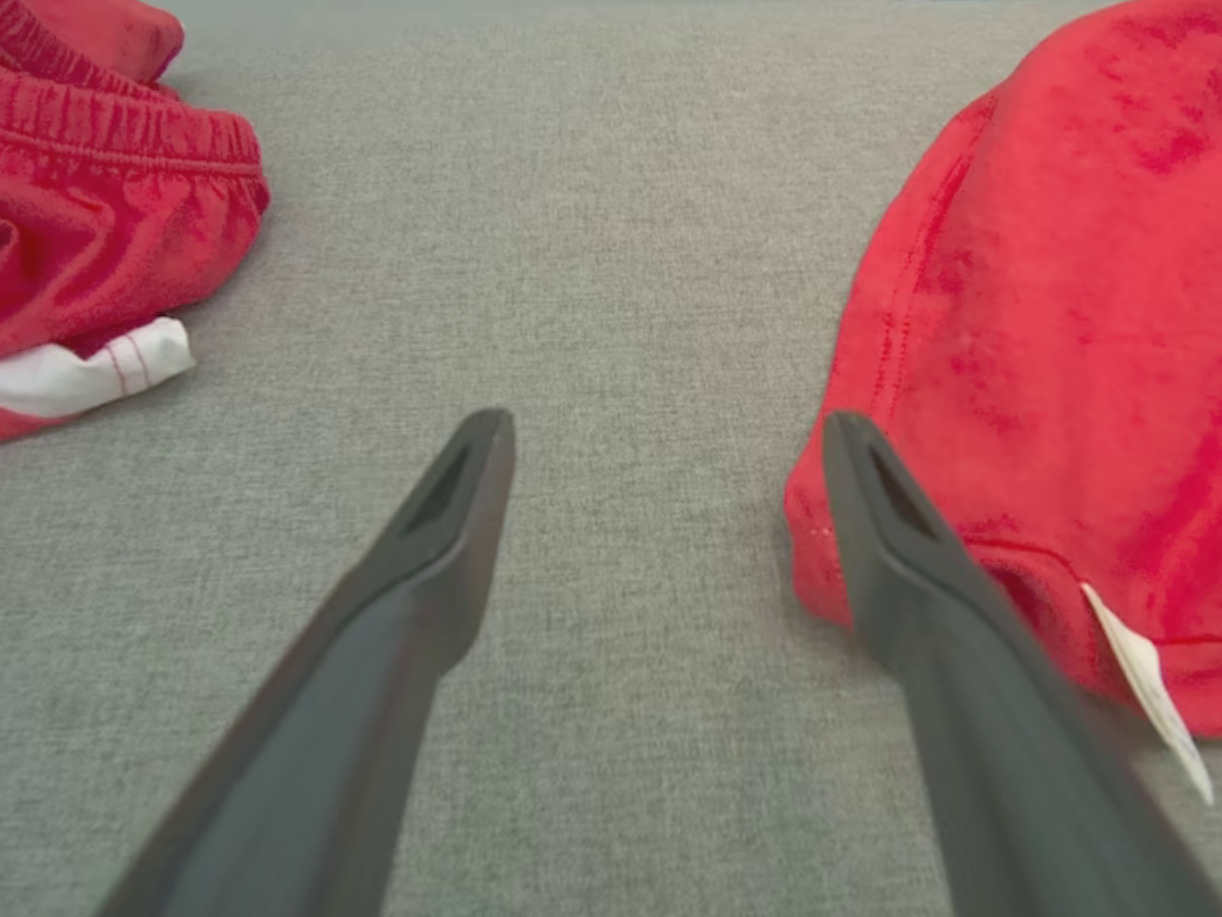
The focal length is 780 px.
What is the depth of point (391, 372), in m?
0.20
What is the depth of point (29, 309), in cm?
17.8
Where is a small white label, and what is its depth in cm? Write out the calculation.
Location: (1133, 650)
Edges: (1119, 619), (1210, 804)
Size in the image = √((1210 − 1119)² + (804 − 619)²) = 206 px
Physical size ≈ 3.7 cm
Depth = focal length × physical size / size in the image = 780 × 3.7 / 206 = 14.0 cm
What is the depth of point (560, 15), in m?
0.33
